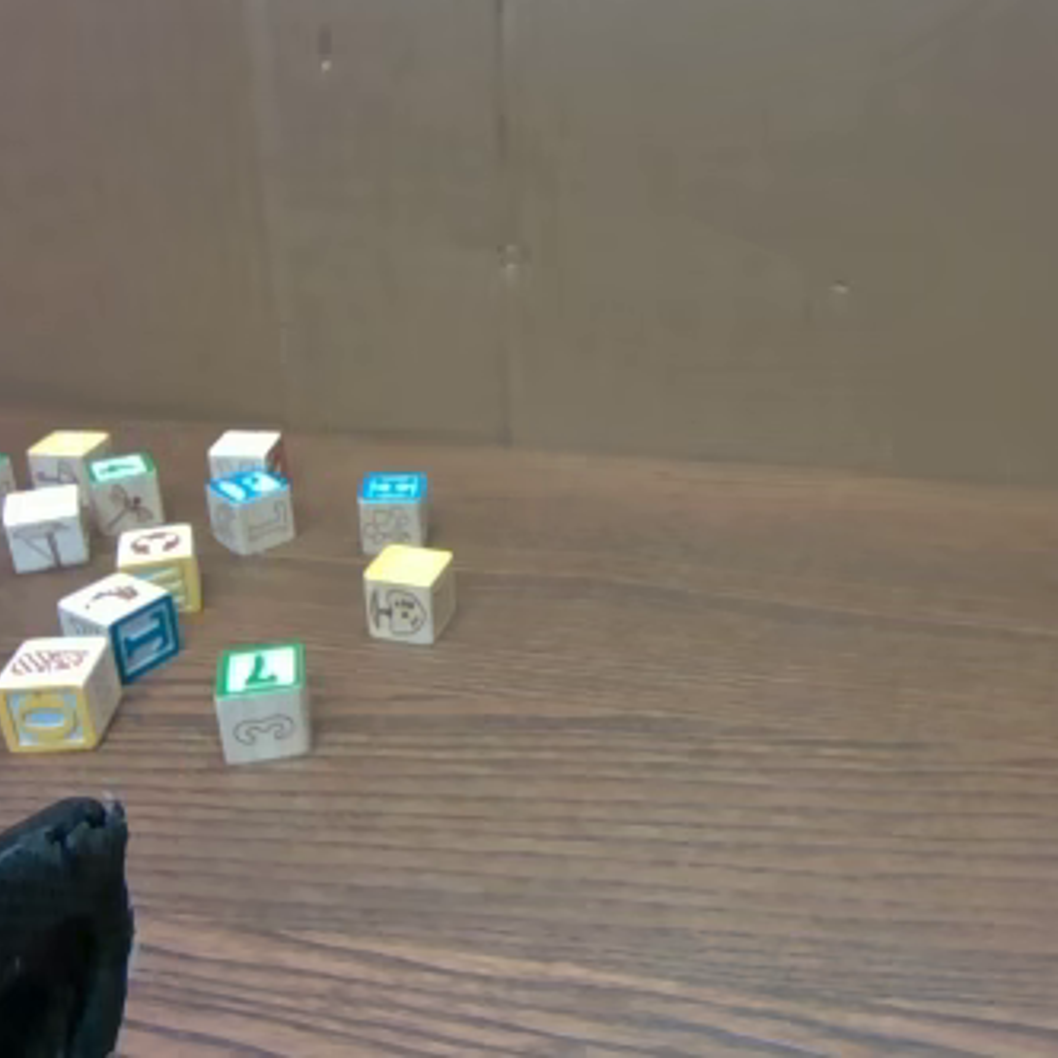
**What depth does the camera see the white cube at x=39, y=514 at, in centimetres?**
47.8 cm or so.

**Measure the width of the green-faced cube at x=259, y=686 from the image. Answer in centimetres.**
3.1 cm, roughly.

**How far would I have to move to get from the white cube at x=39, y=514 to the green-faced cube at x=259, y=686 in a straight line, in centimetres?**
Somewhere around 19.3 cm.

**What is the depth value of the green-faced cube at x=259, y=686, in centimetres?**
The green-faced cube at x=259, y=686 sits about 36.8 cm away.

